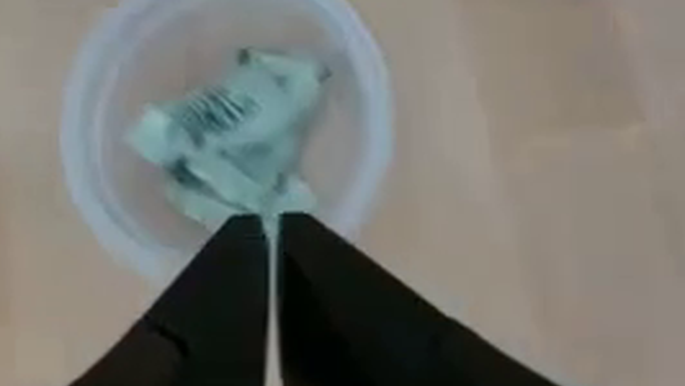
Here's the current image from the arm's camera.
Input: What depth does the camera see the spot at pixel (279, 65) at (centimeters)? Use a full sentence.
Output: Along the camera's viewing axis, the spot at pixel (279, 65) is 30.0 centimeters out.
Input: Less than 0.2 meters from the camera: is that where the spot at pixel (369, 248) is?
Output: No
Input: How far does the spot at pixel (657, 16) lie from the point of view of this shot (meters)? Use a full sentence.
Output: The spot at pixel (657, 16) is at a depth of 0.294 meters.
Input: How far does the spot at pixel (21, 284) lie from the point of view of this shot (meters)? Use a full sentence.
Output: The estimated depth of the spot at pixel (21, 284) from the camera is 0.310 meters.
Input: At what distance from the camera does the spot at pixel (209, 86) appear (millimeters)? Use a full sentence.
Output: From where the picture was taken, the spot at pixel (209, 86) is about 297 millimeters away.
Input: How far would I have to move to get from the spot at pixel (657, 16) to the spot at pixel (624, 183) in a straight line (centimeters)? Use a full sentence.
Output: distance from the spot at pixel (657, 16) to the spot at pixel (624, 183) is roughly 5.6 centimeters
